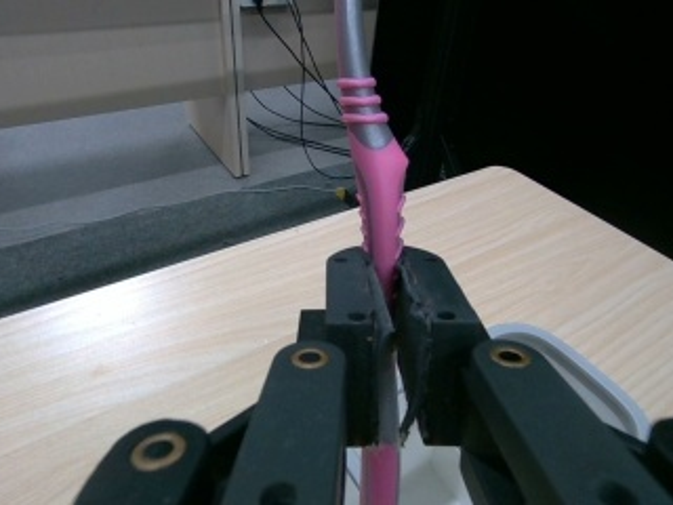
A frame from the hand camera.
The distance between the lens and the surface at column 160, row 62 is 1.33 meters.
Comparing the surface at column 112, row 274 and the surface at column 438, row 192, the more distant object is the surface at column 112, row 274.
As for the surface at column 461, row 152 and the surface at column 390, row 259, the farther away is the surface at column 461, row 152.
Seen from the camera, the surface at column 261, row 66 lies at a depth of 1.52 meters.
The z-distance from the camera to the surface at column 83, row 89 is 1.25 meters.
